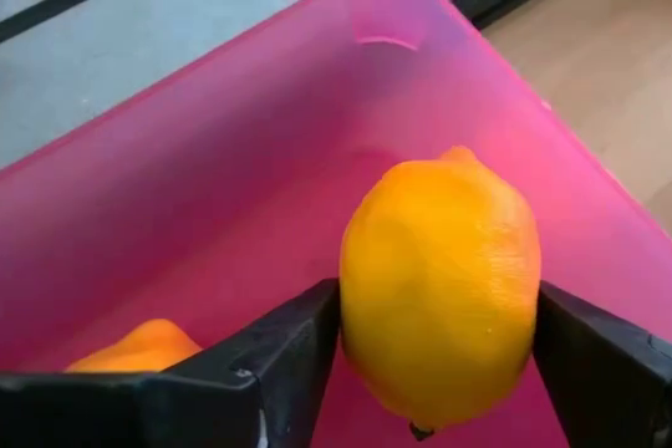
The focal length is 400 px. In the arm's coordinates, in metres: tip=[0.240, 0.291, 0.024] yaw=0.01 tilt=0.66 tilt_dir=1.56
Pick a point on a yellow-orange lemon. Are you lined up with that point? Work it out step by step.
Yellow-orange lemon: at (438, 286)
Spot straight below the gripper: (433, 298)
Gap right in the picture ≈ -0.002 m
Gap up in the picture ≈ -0.001 m
Picture right, in the arm's axes = (cos(yaw), sin(yaw)) = (cos(0.01), sin(0.01)) = (1.000, 0.010)
Picture up, in the arm's axes = (-sin(yaw), cos(yaw)) = (-0.010, 1.000)
Move = gap right × picture right + gap up × picture up = -0.002 × (1.000, 0.010) + (-0.001) × (-0.010, 1.000) = (-0.002, -0.001) m
New position = tip + move = (0.240, 0.291) + (-0.002, -0.001) = (0.238, 0.290) m
Distance to move = √((-0.002)² + (-0.001)²) = 0.002 m
Lined up (within 0.02 m)? 0.002 < 0.02, so yes
